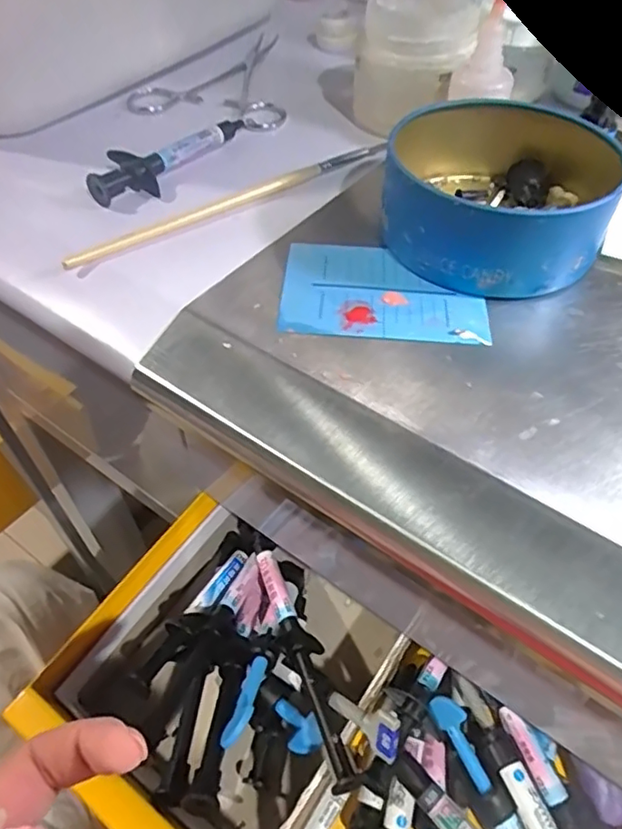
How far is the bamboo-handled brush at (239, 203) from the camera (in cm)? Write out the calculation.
Edges: (63, 266), (386, 144)
Physical span across the line of sight: about 16.6 cm
Span in the image = sqrt((386 - 63)^2 + (266 - 144)^2) = 345 px
Focal length: about 570 px
Depth = focal length * physical span / span in the image = 570 * 16.6 / 345 = 27.4 cm
